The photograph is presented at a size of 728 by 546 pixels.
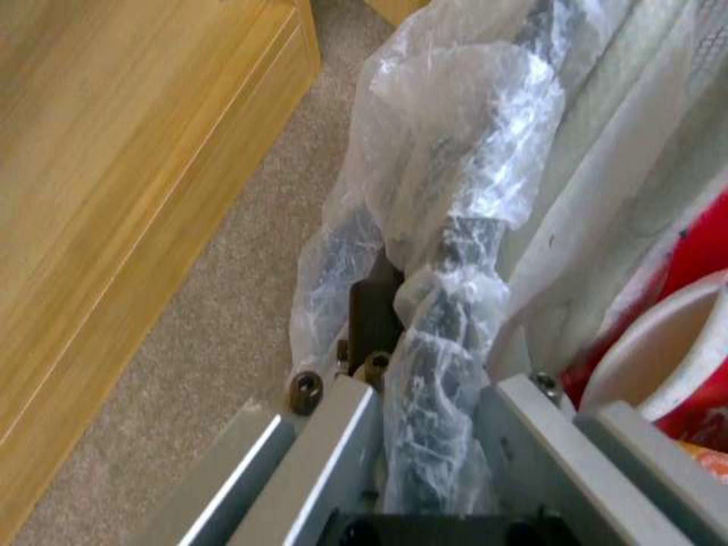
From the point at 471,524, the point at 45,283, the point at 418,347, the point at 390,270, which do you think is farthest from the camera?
the point at 45,283

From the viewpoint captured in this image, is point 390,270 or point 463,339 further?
point 390,270

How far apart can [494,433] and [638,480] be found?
29 millimetres

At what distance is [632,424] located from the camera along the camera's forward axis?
78 millimetres

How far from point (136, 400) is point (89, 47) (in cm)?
27.5

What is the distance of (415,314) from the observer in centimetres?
9.6

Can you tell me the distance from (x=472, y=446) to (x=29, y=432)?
1.340 feet

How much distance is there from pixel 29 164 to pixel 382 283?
1.300ft

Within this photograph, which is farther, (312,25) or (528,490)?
(312,25)

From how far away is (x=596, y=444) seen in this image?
80 mm

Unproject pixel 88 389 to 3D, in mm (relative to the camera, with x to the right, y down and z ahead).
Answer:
(-273, 85, 364)

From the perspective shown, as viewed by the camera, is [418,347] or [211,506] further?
[418,347]

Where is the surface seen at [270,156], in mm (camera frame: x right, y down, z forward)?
(-107, -105, 431)

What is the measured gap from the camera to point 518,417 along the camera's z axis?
0.08 metres

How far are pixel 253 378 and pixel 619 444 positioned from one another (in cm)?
36.1

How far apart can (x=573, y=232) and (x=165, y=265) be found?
37.2 centimetres

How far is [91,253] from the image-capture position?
0.33 metres

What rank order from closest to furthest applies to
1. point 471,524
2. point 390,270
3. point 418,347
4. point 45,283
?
1. point 471,524
2. point 418,347
3. point 390,270
4. point 45,283

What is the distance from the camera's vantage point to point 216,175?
1.251ft

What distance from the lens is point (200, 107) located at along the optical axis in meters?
0.35

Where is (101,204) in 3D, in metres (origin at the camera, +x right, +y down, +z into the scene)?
(-0.239, -0.050, 0.336)

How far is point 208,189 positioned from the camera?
0.38 metres

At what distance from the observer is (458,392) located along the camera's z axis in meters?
0.09
